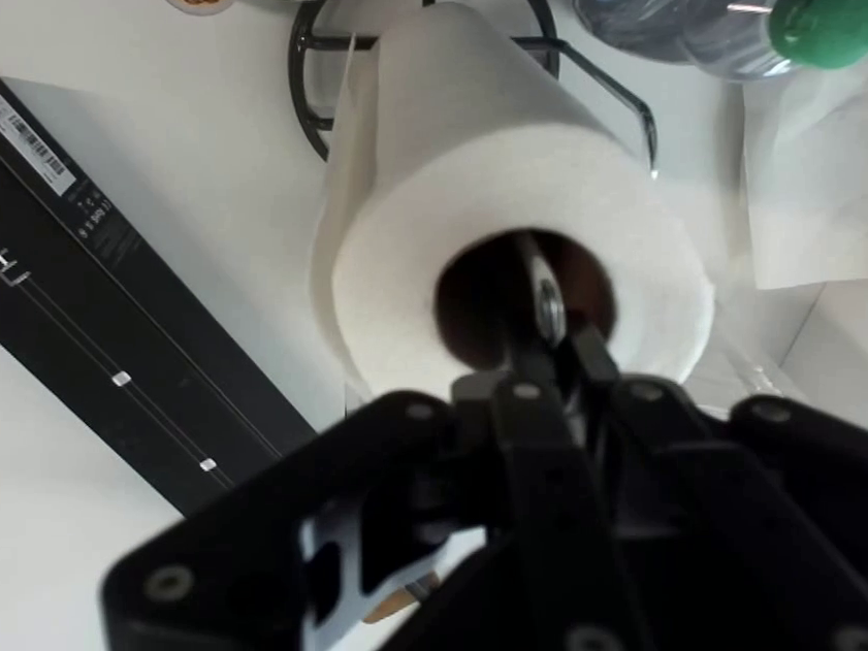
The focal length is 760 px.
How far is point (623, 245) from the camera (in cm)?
17.0
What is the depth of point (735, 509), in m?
0.092
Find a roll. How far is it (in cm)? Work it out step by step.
Location: (473, 157)
Endpoints: (324, 208), (651, 185)
Size in pixels = sqrt((651 - 324)^2 + (208 - 185)^2) = 328 px
Actual size ≈ 7.5 cm
Distance = focal length * actual size / size in pixels = 760 * 7.5 / 328 = 17.4 cm
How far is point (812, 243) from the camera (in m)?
0.506
